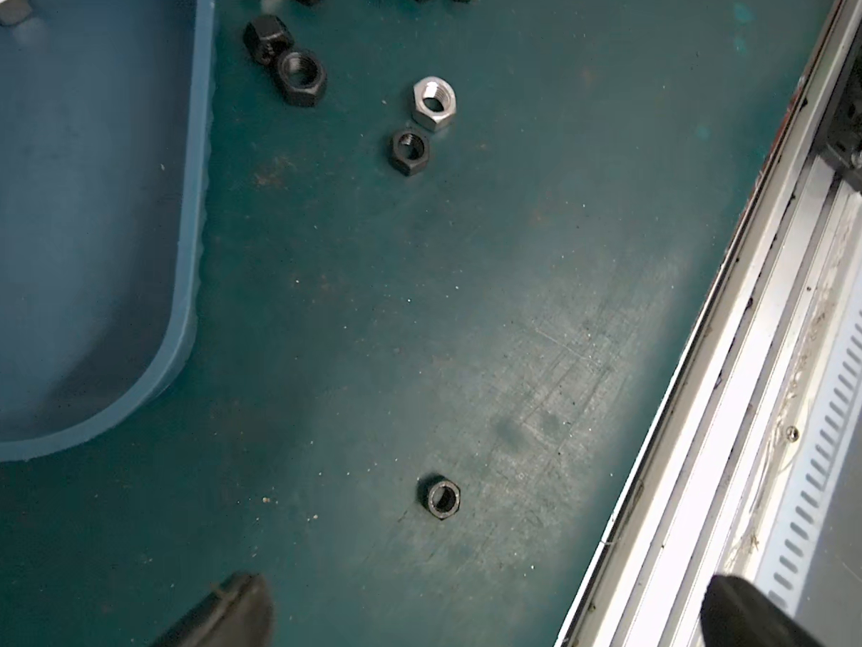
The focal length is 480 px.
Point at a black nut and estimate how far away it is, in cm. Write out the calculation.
Location: (302, 75)
Edges: (300, 49), (300, 105)
Size in the image = 105 - 49 = 56 px
Physical size ≈ 2.7 cm
Depth = focal length · physical size / size in the image = 480 · 2.7 / 56 = 23.1 cm
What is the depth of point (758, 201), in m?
0.351
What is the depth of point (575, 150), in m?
0.305
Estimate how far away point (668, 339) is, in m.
0.310
